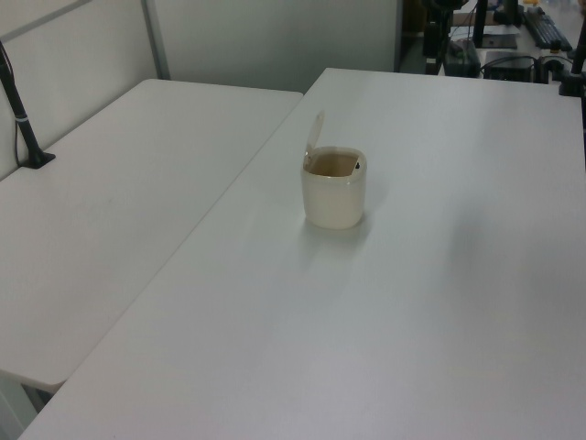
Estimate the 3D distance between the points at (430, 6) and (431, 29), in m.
0.043
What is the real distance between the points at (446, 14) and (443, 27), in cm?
2.9
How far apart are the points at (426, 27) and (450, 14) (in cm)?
8.2
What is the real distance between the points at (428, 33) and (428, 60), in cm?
5.7
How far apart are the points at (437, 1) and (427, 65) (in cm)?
11.5
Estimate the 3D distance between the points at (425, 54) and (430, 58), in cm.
2.4
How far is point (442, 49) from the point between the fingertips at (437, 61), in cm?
4.3
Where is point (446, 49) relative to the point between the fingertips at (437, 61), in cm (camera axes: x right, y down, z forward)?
2.4, -3.0, 2.2
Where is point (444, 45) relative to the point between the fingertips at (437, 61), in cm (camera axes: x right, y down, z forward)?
1.9, -3.7, 1.8
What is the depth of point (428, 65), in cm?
102.3
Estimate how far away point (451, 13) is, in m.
1.012
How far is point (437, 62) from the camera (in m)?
1.020
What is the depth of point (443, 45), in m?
1.090
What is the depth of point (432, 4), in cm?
97.0
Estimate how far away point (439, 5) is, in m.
0.966
